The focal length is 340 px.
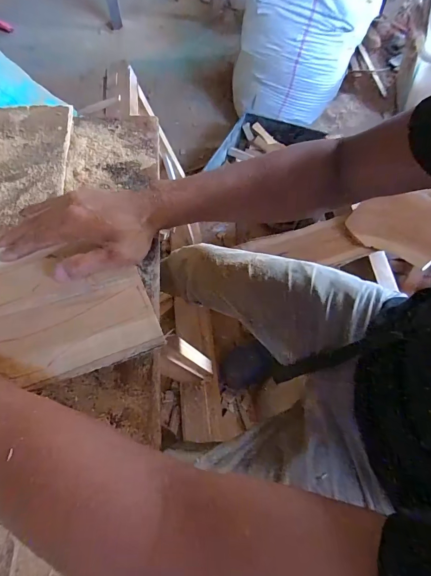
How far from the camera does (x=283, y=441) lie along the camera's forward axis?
552mm

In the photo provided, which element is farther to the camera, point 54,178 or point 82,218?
point 54,178

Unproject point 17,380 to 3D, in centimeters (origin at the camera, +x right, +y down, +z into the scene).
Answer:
(-17.8, 8.1, 29.4)

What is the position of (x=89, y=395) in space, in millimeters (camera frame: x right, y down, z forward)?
(-126, 103, 330)

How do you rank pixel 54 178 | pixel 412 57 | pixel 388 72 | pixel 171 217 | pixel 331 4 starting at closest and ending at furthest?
pixel 171 217
pixel 54 178
pixel 331 4
pixel 412 57
pixel 388 72

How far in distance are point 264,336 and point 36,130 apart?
516 millimetres

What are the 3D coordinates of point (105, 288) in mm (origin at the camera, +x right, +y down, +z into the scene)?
(-114, -1, 337)

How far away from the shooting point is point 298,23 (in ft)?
3.607

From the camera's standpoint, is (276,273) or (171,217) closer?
(171,217)

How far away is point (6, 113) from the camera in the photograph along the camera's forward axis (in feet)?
1.489

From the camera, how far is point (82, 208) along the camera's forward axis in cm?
31.5

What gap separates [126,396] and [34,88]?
3.954 ft

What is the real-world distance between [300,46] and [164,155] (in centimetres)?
60.5

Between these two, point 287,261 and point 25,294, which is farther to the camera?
point 287,261

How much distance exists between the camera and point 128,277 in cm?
34.4

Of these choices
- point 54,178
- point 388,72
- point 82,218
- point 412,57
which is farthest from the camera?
point 388,72

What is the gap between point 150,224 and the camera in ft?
1.147

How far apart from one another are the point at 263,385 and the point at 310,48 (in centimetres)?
115.7

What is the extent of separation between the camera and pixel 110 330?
12.63 inches

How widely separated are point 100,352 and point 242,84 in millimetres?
1312

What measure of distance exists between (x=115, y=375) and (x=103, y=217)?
6.22 inches

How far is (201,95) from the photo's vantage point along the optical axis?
162.8cm

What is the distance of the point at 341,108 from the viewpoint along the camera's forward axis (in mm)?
1603
